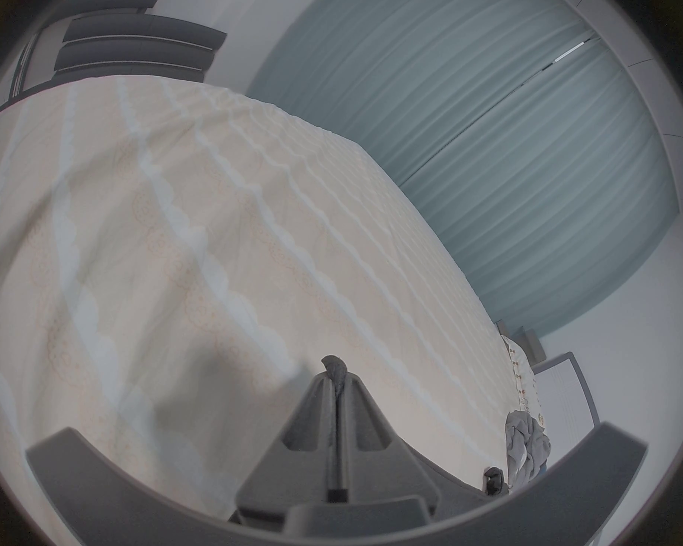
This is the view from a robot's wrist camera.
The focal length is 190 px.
Q1. Tell me the distance from the camera to the spot at pixel column 462, row 117. I need it in millimeters. A rough figure will do.
A1. 929 mm

Q2. What's the depth to the spot at pixel column 437, row 120? I need it in millimeters. A rough figure will do.
A2. 1005 mm

Q3. If you measured straight from the spot at pixel column 462, row 117 to the spot at pixel column 437, row 120 with a ruler, what would you get? I need it in millimeters. A rough figure will do.
A3. 174 mm

Q4. distance camera the spot at pixel column 503, row 273
I need it in millimeters. A rough figure will do.
A4. 1202 mm

